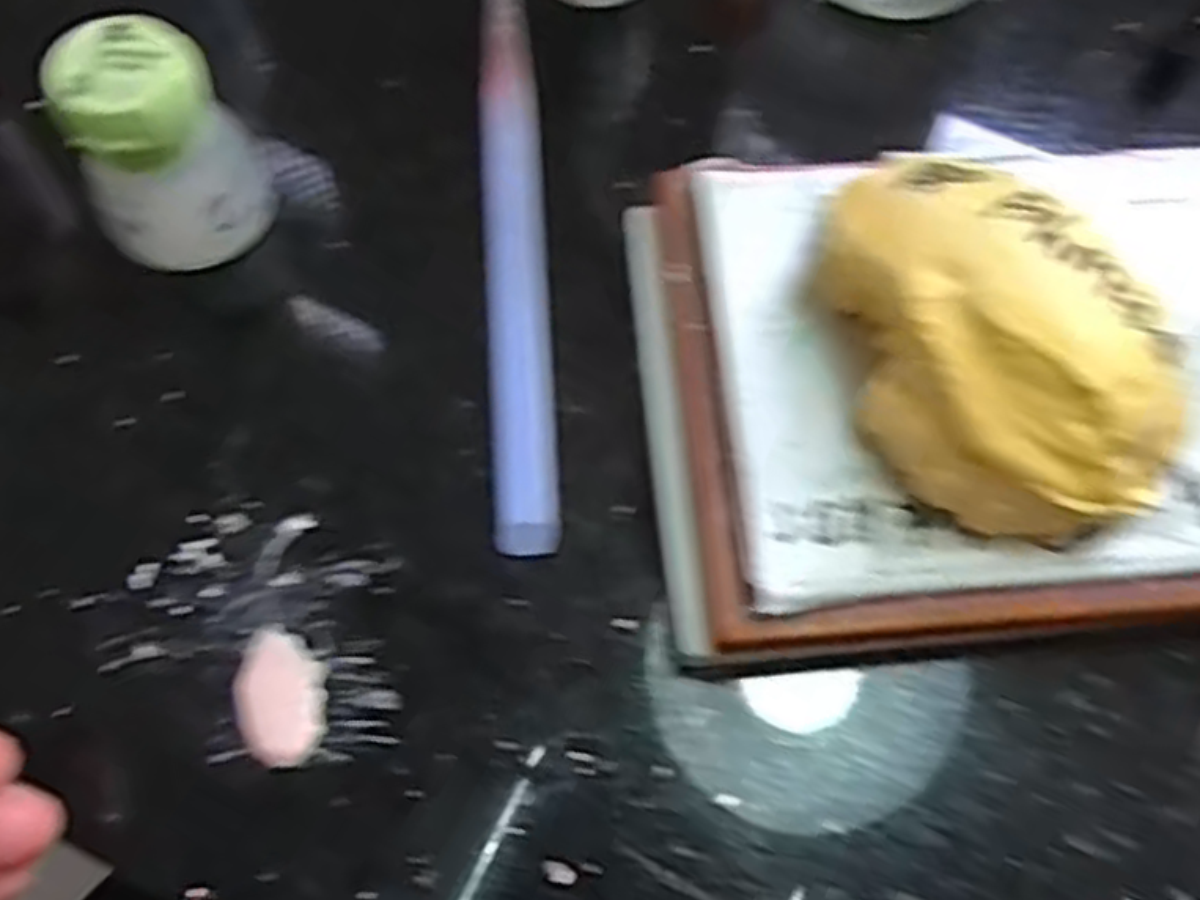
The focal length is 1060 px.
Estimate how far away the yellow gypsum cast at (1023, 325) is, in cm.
17.6
